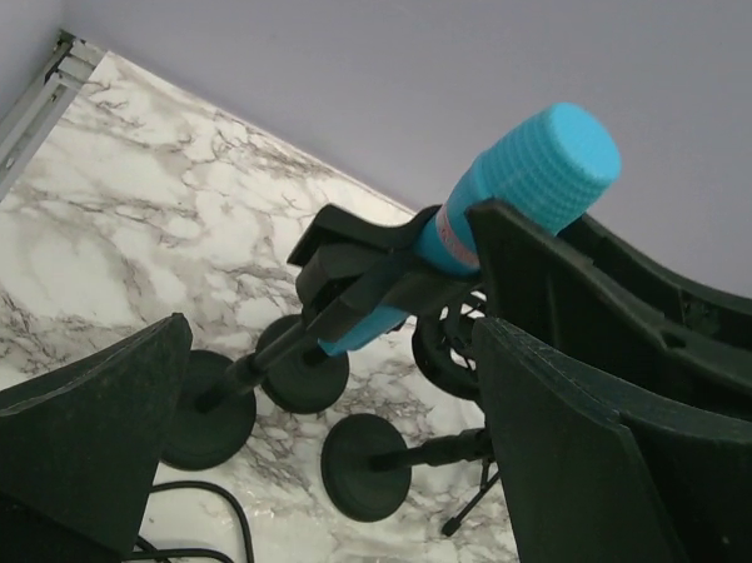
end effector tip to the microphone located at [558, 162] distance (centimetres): 9.7
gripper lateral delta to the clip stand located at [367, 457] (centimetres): right by 1.9
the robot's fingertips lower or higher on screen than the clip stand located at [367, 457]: higher
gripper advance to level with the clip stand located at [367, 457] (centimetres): 9.7
